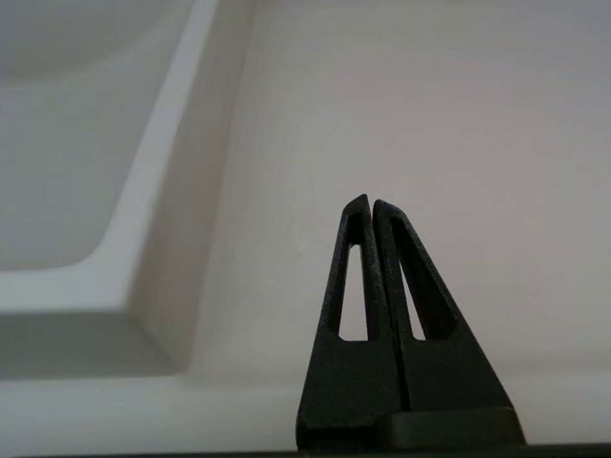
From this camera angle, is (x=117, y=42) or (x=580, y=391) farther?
(x=117, y=42)

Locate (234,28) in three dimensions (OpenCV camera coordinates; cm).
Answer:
(-5.2, -14.9, 30.9)

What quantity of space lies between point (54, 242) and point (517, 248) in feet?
0.915

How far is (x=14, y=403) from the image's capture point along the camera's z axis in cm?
20.2

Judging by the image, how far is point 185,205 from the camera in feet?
0.665

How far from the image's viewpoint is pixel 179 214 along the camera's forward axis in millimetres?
195

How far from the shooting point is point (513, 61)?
0.324 metres

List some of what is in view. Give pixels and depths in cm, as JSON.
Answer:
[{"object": "counter", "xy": [508, 159], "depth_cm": 26.1}]

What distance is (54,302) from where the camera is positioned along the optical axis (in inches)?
5.80

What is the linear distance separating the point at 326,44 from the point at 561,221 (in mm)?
245

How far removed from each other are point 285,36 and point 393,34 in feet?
0.319

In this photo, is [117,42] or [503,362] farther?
[117,42]

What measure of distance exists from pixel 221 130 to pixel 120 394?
0.526ft

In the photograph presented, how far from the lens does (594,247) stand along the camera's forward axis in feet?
0.709

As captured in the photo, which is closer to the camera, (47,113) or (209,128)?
(209,128)

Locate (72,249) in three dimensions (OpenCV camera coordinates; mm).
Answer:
(-141, 13, 262)

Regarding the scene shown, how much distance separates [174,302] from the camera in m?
0.189

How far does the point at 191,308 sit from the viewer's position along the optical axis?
212 mm
